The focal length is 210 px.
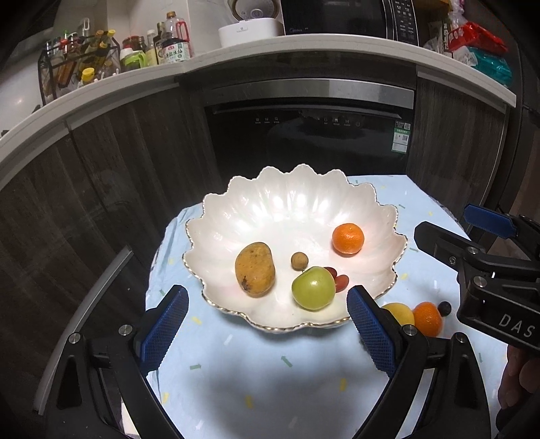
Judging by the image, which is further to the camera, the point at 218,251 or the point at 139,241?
the point at 139,241

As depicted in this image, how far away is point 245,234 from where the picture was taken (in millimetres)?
321

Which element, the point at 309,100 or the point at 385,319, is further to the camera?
the point at 309,100

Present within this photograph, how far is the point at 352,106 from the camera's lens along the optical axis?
0.41 m

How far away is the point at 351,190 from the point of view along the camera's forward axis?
30.9 centimetres

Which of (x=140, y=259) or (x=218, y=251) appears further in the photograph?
(x=140, y=259)

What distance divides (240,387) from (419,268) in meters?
0.28

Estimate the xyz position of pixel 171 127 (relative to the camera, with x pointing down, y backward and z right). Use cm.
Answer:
(-28.6, -48.8, -26.9)

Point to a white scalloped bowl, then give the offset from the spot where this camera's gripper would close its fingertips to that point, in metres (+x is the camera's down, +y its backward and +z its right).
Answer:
[297, 206], offset (-0.075, -0.218, 0.051)

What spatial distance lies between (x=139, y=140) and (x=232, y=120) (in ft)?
0.88

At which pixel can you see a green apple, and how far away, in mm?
(313, 287), 200 mm

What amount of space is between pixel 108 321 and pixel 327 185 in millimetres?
580

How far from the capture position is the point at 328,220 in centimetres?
33.0

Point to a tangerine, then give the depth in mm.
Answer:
(348, 239), 256 mm

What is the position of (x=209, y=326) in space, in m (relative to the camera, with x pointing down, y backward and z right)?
(0.115, -0.222, -0.069)

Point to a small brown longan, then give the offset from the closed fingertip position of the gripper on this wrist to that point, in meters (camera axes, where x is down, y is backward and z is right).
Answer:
(300, 261), offset (0.005, -0.129, 0.042)

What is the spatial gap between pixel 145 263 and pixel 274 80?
582mm

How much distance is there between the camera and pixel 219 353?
197 millimetres

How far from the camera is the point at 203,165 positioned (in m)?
0.66

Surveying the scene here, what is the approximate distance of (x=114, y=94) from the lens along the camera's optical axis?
286 millimetres

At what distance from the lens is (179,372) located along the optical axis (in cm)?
17.6

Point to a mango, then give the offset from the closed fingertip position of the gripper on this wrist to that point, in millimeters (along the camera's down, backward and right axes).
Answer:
(255, 269), offset (10, -100, -14)
